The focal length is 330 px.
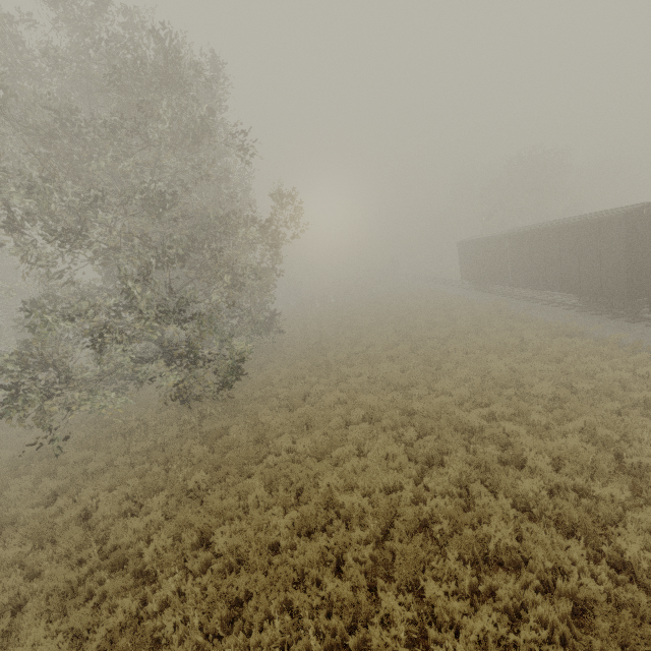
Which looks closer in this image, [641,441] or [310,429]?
[641,441]

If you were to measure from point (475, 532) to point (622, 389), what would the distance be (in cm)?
723

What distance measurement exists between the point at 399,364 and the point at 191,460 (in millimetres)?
9827

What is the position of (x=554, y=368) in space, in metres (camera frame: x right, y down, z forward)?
(8.54, 1.61, 12.12)

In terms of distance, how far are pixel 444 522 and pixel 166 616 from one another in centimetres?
527

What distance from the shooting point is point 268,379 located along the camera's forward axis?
54.8 ft

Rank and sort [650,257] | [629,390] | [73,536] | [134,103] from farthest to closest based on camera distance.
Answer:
[650,257], [134,103], [629,390], [73,536]

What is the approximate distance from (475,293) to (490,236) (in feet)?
22.9

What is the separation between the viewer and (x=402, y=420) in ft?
34.4

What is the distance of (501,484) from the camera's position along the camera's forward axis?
6.88m

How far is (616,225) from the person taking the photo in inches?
536

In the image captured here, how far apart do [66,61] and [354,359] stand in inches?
641

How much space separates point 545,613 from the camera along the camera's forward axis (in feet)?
15.2

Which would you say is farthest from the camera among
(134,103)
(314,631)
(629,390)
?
(134,103)

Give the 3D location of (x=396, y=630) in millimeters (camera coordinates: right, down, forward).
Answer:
(1032, 4449, 4754)

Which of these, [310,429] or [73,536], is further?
[310,429]

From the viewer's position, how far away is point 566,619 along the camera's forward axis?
15.0 feet

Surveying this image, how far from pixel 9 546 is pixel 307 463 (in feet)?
25.5

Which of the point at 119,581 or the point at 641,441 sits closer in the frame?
the point at 119,581

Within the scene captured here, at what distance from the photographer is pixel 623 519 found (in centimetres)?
609

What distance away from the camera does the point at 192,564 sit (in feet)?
21.7

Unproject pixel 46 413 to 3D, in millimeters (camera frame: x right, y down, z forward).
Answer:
(-9248, 2914, 10781)

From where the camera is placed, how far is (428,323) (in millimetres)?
22797
